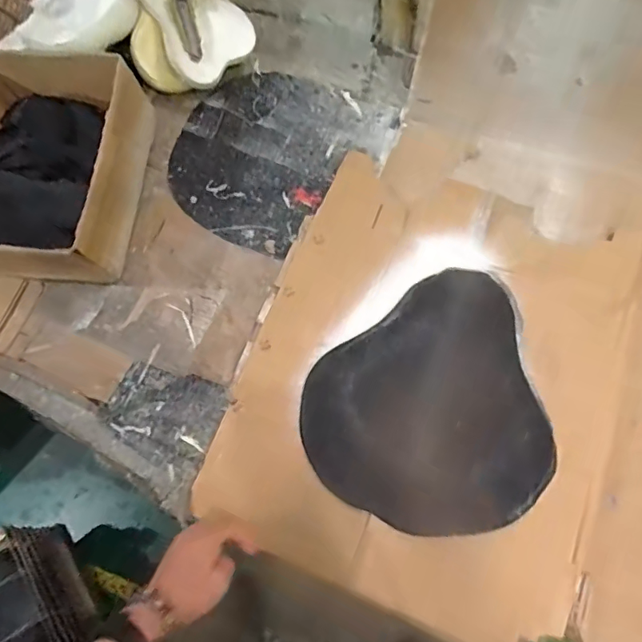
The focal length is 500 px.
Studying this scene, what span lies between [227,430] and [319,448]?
131mm

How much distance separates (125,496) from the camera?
4.847 ft

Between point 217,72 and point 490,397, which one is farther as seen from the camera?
point 217,72

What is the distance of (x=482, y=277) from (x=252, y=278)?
13.78 inches

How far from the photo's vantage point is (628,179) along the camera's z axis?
2.610 ft

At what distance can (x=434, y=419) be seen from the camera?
2.170 ft

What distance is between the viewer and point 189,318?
767 mm

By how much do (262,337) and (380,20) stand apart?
0.634 meters

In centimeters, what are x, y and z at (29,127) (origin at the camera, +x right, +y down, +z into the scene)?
(-49.7, -33.0, 83.9)

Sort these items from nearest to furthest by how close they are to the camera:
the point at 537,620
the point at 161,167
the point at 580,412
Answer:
the point at 537,620, the point at 580,412, the point at 161,167

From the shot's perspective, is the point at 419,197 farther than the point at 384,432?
Yes

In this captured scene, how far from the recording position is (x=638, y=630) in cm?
56.7

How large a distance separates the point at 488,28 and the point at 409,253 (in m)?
0.364

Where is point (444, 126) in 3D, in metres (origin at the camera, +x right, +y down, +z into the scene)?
(0.212, -0.333, 0.841)

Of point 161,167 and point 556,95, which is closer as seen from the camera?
point 556,95

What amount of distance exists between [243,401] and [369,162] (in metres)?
0.448

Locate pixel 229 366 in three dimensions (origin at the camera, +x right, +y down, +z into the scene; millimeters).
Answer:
(-135, 67, 735)

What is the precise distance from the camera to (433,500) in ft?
2.044

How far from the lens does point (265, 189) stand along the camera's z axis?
32.95 inches

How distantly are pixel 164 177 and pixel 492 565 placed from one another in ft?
2.465

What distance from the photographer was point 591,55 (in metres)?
0.725

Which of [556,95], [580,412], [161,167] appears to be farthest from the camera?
[161,167]

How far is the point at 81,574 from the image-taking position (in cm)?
130.6
